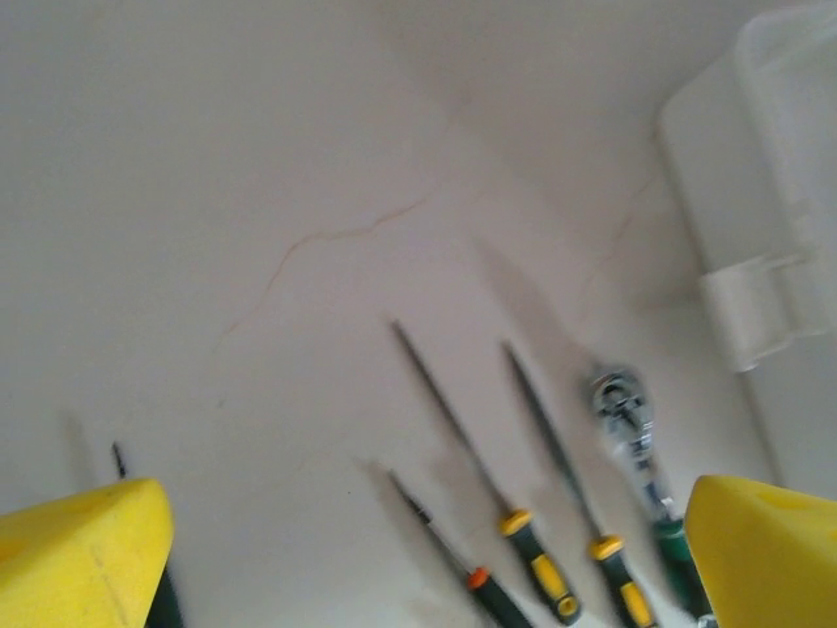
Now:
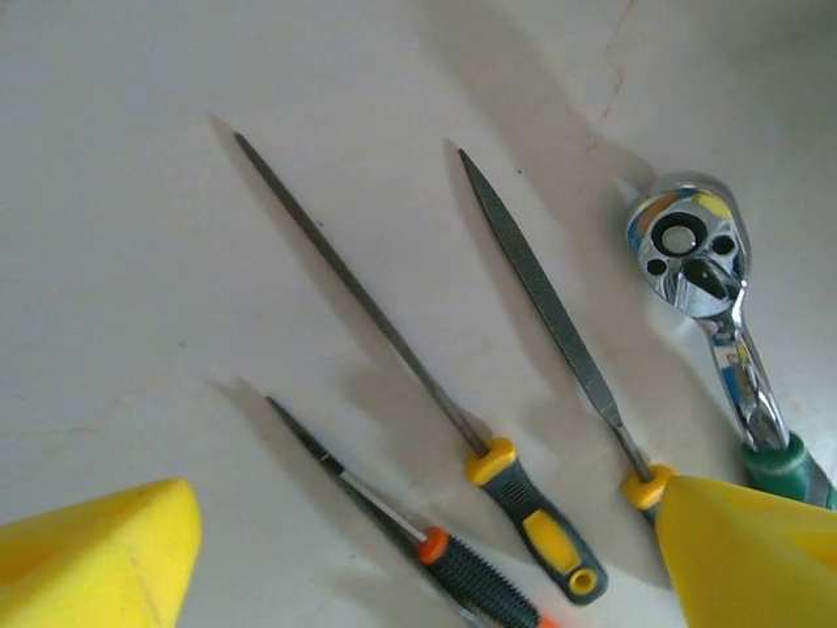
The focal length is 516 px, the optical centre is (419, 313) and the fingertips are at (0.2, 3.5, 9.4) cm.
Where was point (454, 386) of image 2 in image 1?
[496, 474]
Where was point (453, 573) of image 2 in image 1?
[489, 596]
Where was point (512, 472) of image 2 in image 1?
[528, 528]
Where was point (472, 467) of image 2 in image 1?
[503, 525]
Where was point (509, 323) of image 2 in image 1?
[526, 438]
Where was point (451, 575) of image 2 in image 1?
[488, 597]
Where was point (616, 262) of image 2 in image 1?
[582, 409]
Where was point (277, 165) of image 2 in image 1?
[412, 339]
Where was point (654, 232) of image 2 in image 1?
[602, 394]
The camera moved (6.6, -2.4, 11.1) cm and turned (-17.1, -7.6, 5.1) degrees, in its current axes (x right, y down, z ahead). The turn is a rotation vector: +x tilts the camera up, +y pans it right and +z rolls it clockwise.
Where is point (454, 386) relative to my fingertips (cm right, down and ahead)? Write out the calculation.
Same point in image 1: (496, 474)
Lens distortion: small
Corrected for the turn = (496, 474) rotated by (17.1, 7.6, -5.1) degrees = (570, 307)
Shift in x = 570 - 454 = 116 px
Pixels from centre = 570 - 419 = 151 px
Depth = (focal length * move right - pixels from centre * move ahead) / shift = (516 * 6.6 - 151 * 11.1) / 116 = (3405.6 - 1676.1) / 116 = 1729.5 / 116 = 14.9 cm
Right of the camera = (x - centre x) * depth / focal length = (454 - 419) * 14.9 / 516 = 1.0 cm
Down from the camera = (y - centre y) * depth / focal length = (386 - 313) * 14.9 / 516 = 2.1 cm
Offset = (right, down, depth) - fingertips = (1.0, 2.1, 14.9) - (0.2, 3.5, 9.4) = (0.8, -1.4, 5.5) cm
Between the fingers? no
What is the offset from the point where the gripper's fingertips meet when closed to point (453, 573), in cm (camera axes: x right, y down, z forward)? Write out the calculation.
Same point in image 1: (489, 596)
Lens distortion: small
Corrected for the turn = (489, 596) rotated by (17.1, 7.6, -5.1) degrees = (566, 415)
Shift in y = 415 - 573 = -158 px
Pixels from centre = 415 - 313 = 102 px
Depth = (focal length * move down - pixels from centre * move ahead) / shift = (516 * (-2.4) - 102 * 11.1) / (-158) = (-1238.4 - 1132.2) / (-158) = -2370.6 / (-158) = 15.0 cm
Right of the camera = (x - centre x) * depth / focal length = (453 - 419) * 15.0 / 516 = 1.0 cm
Down from the camera = (y - centre y) * depth / focal length = (573 - 313) * 15.0 / 516 = 7.6 cm
Offset = (right, down, depth) - fingertips = (1.0, 7.6, 15.0) - (0.2, 3.5, 9.4) = (0.8, 4.1, 5.6) cm
Between the fingers? no
